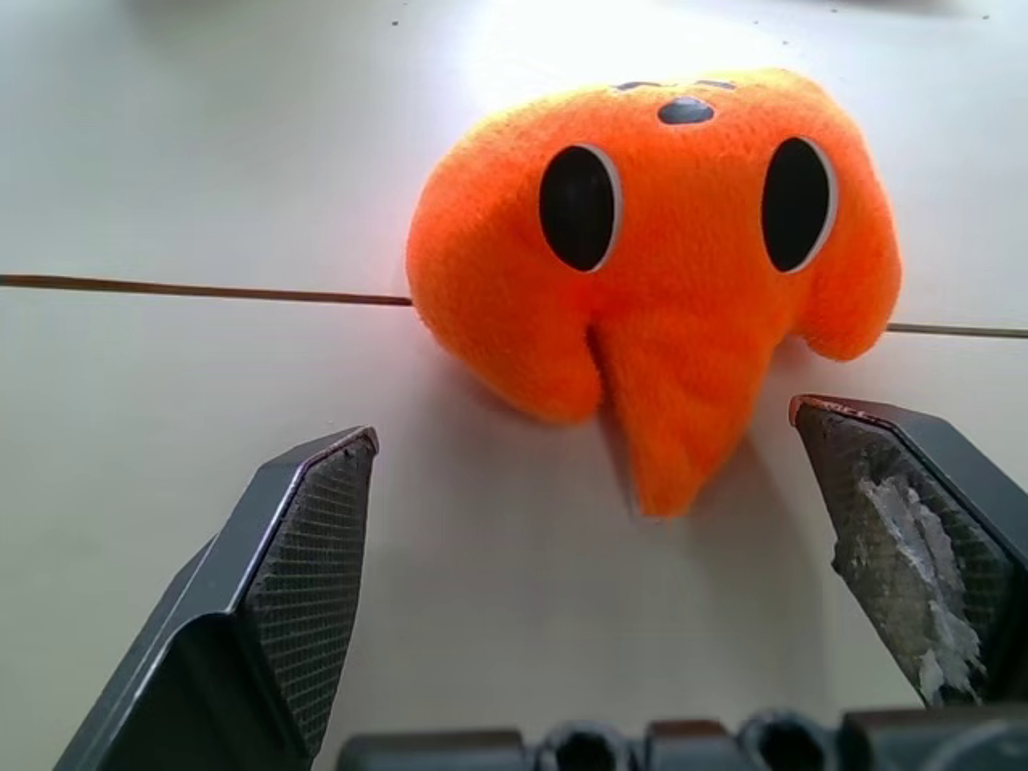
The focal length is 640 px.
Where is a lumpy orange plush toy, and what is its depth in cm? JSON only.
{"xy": [627, 240], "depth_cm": 10.4}
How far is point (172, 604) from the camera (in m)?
0.06
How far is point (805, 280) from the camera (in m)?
0.11
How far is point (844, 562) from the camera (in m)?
0.09
